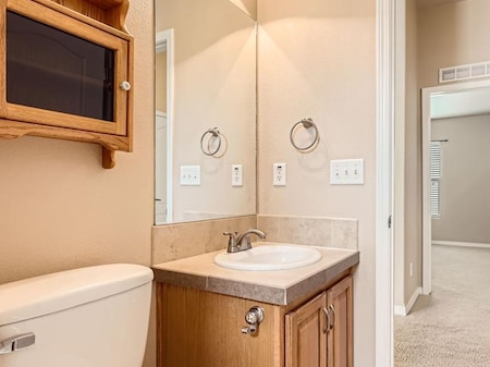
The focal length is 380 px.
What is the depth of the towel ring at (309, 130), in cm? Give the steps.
Endpoints: (304, 118), (304, 153)
Real size ~ 17.9 cm
Size in pixels = 153 - 118 = 35 px
Depth = focal length * real size / size in pixels = 380 * 17.9 / 35 = 194.3 cm
